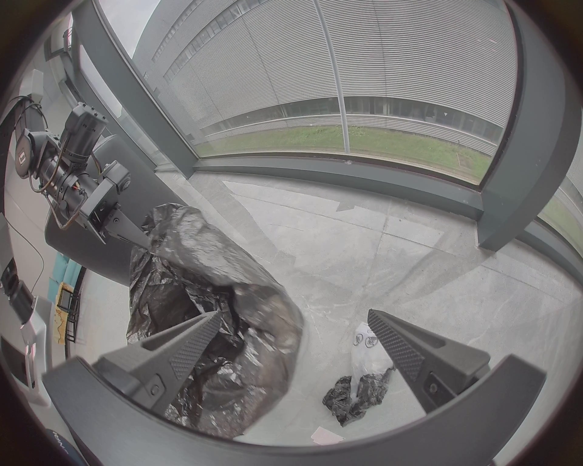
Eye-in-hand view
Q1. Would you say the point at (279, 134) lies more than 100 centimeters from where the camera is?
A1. No.

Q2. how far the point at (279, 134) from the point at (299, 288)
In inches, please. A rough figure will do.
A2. 21 inches.

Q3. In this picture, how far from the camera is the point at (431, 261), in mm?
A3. 266 millimeters.

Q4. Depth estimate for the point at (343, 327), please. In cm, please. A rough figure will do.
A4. 28 centimeters.

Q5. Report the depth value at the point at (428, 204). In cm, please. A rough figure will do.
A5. 32 centimeters.

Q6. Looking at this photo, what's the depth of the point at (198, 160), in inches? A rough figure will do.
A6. 37 inches.

